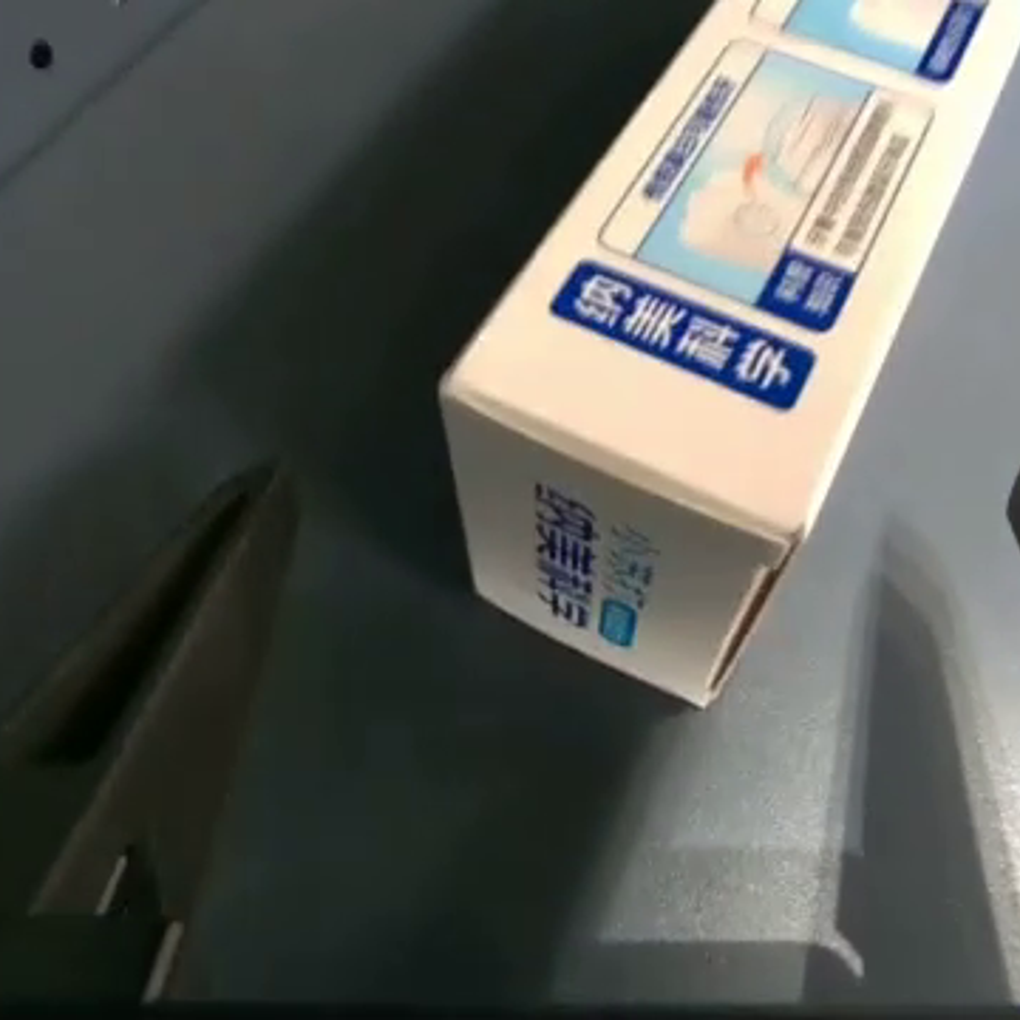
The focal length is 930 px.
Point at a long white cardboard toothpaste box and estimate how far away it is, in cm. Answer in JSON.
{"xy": [658, 383], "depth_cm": 9.9}
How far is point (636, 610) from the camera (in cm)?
12.0
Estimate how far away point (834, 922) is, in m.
0.13
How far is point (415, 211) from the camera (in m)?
0.20
